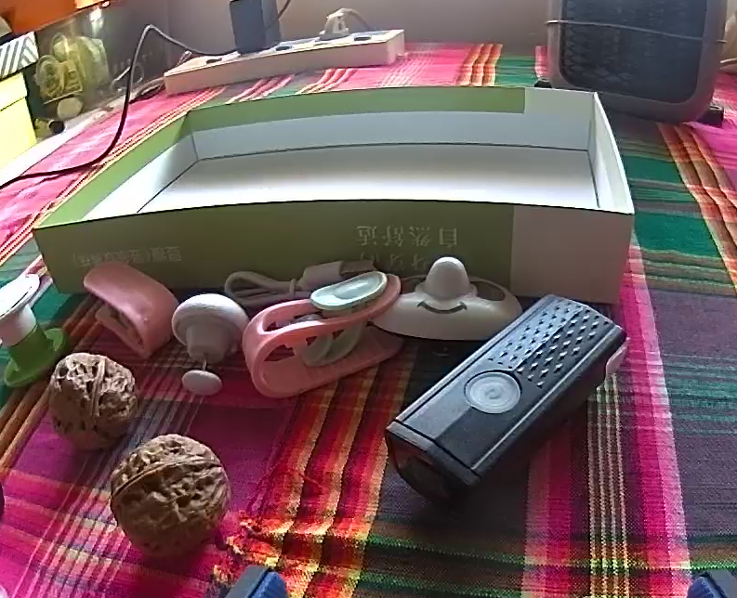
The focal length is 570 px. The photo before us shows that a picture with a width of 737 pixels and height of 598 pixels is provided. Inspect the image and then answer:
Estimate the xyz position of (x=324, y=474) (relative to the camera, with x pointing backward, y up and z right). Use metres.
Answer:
(-0.140, -0.044, -0.012)

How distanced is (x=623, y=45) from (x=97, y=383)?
349mm

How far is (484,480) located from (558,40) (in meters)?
0.335

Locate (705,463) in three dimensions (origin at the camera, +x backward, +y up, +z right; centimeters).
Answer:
(-12.4, -4.0, 8.6)

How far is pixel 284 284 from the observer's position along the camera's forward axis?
7.85 inches

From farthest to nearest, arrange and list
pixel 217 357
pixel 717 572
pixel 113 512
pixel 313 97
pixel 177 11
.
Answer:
pixel 177 11 → pixel 313 97 → pixel 217 357 → pixel 113 512 → pixel 717 572

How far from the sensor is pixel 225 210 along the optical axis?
194 millimetres

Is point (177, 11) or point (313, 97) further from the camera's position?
point (177, 11)

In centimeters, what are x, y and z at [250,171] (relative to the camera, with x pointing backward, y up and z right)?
(-31.8, 7.4, -6.8)

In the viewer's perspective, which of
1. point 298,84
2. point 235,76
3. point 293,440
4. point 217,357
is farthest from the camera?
point 235,76

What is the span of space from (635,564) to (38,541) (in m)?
0.160

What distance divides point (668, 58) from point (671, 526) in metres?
0.316

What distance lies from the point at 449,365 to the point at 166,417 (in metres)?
0.088

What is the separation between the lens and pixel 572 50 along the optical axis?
0.344 metres

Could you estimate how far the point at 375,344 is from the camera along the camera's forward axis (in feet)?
0.551

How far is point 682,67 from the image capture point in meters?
0.309

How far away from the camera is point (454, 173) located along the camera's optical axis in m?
0.276

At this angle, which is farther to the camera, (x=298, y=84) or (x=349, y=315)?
(x=298, y=84)

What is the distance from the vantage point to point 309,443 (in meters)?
0.150

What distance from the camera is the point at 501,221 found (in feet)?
0.567

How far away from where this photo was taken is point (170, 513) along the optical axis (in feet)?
0.383

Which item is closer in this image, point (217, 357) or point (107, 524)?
point (107, 524)

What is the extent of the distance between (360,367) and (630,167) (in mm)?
200
